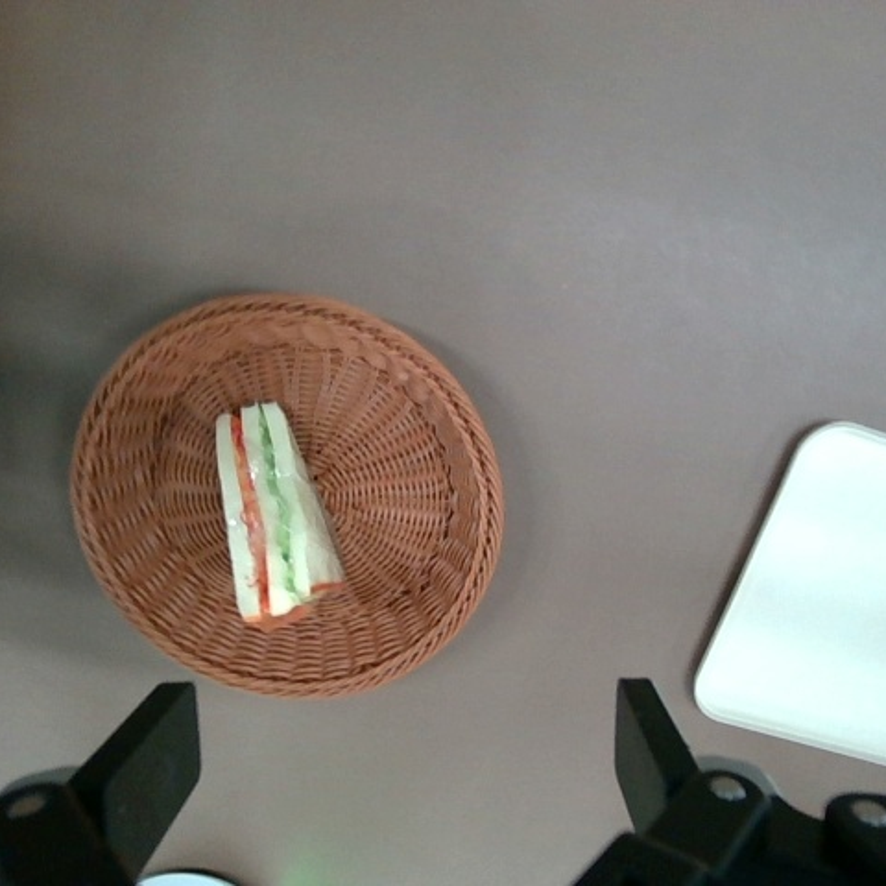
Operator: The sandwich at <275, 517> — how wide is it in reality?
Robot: 2.4 in.
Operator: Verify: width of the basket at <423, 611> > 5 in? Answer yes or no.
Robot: Yes.
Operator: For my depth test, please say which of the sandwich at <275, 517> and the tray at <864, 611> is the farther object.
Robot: The tray.
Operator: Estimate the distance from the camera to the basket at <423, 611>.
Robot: 21.0 in.
